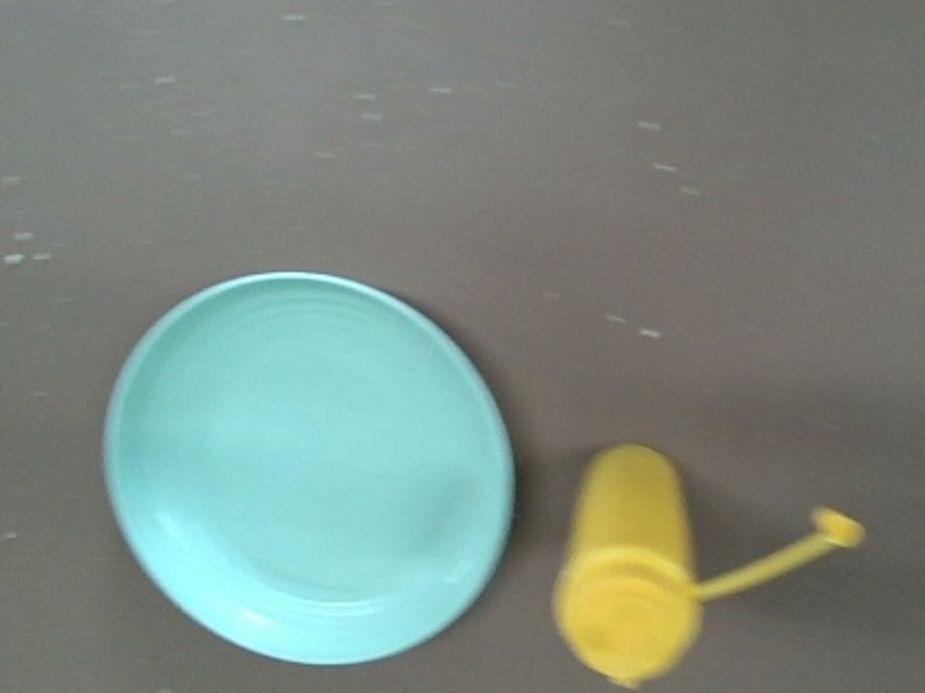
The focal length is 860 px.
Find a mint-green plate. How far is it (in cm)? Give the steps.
Location: (310, 483)
Opposite edges: (107, 468), (510, 468)
Apparent size = 510 - 107 = 403 px
Real size: about 19.8 cm
Depth = focal length * real size / apparent size = 860 * 19.8 / 403 = 42.3 cm
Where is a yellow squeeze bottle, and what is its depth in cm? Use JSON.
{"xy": [631, 596], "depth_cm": 28.8}
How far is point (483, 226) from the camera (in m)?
0.406
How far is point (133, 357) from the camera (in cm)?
40.3
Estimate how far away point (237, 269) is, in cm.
41.8
